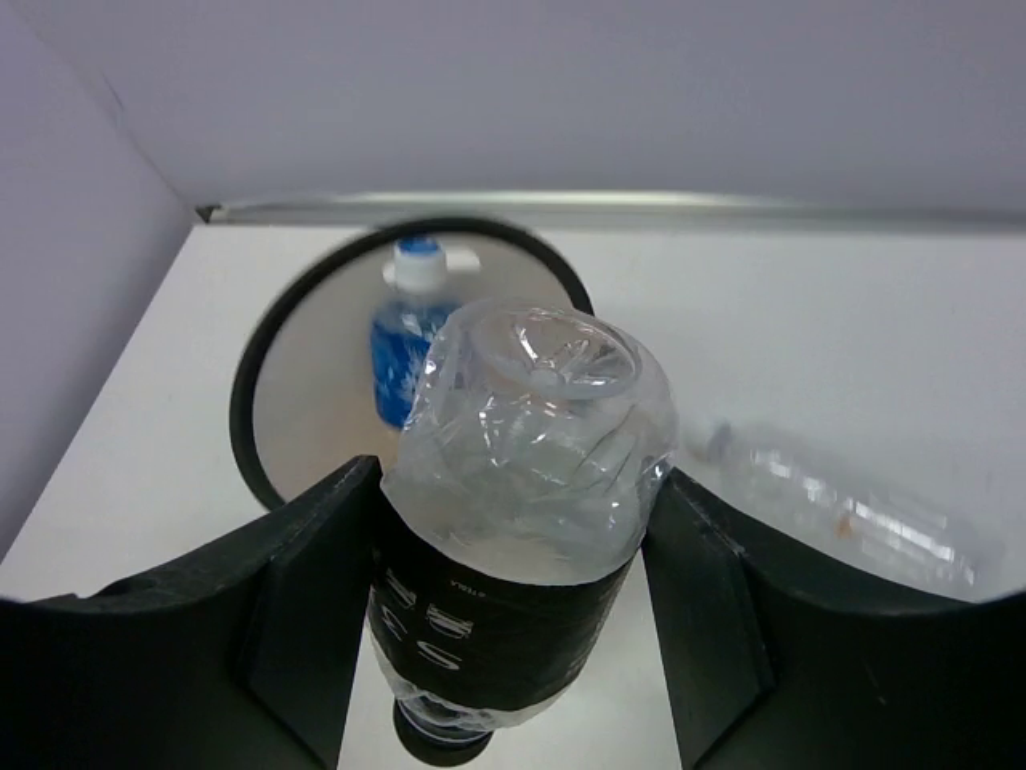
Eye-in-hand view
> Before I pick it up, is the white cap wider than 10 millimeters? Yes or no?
yes
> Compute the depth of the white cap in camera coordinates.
Looks like 378 millimeters.
